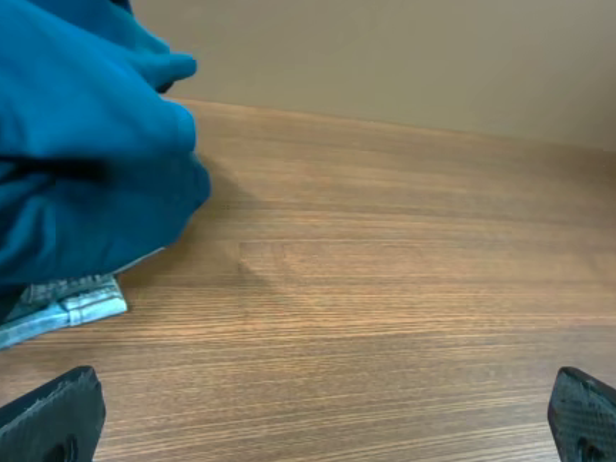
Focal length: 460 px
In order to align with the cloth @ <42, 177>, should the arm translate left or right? left
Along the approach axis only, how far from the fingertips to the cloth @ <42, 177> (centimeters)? 16.3 cm
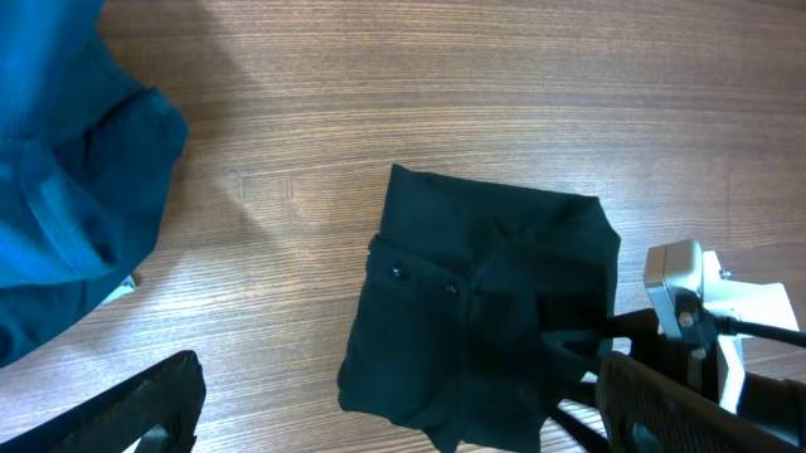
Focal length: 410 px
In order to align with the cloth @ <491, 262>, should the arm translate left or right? right
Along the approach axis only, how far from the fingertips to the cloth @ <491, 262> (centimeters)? 17.2 cm
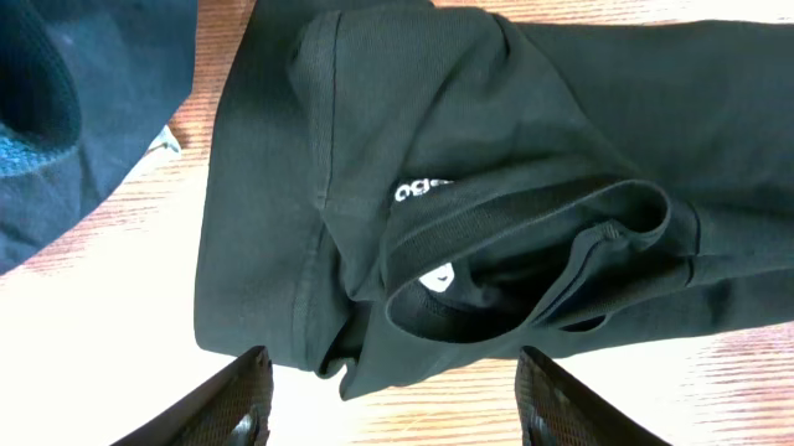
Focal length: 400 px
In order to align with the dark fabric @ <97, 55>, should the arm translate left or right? left
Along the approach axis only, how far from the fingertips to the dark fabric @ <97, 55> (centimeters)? 6.1 cm
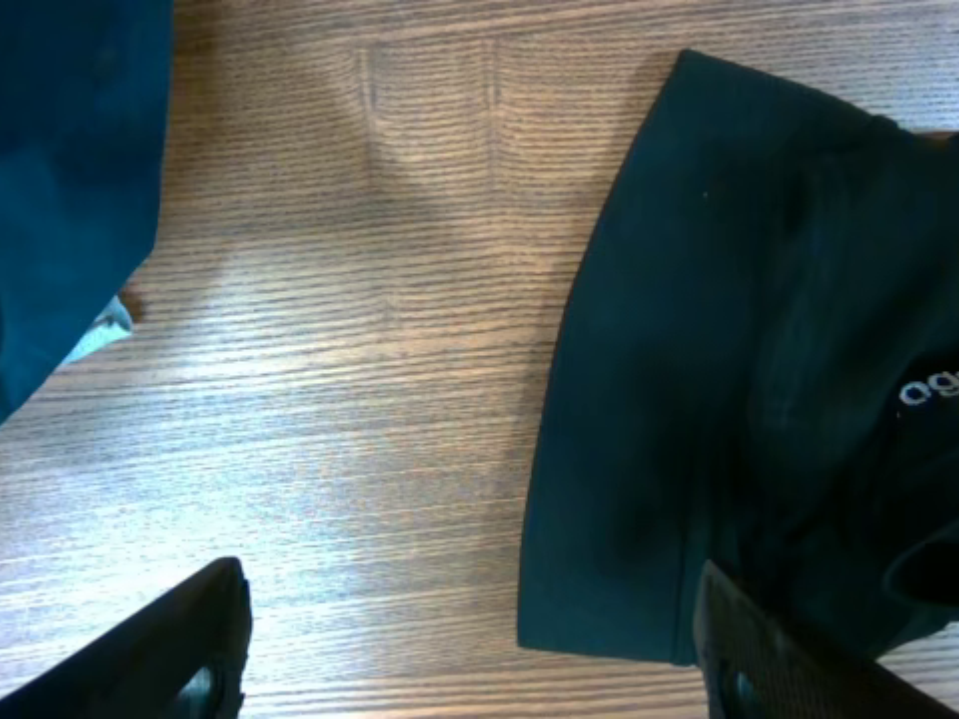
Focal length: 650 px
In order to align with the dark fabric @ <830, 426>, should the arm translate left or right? right
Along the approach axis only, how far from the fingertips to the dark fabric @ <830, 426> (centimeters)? 10.9 cm
